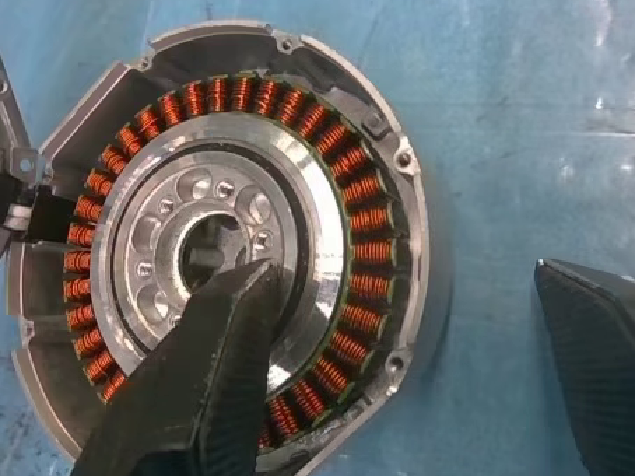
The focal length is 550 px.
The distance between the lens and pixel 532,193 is 11 cm.
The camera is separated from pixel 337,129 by 10 cm.
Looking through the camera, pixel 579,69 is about 10 cm away.
